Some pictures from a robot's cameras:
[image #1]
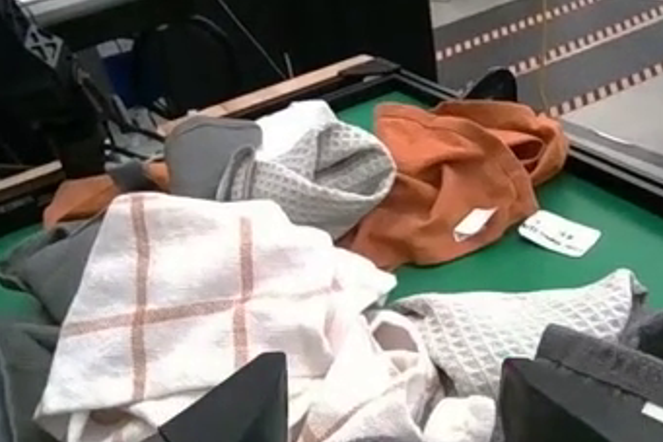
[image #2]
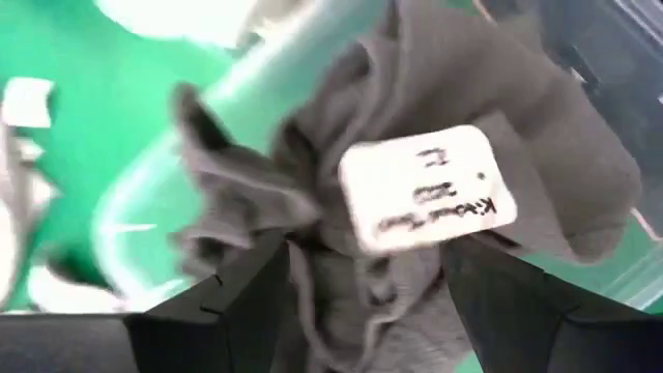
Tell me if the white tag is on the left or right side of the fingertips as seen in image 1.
Right.
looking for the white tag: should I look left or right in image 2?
Left.
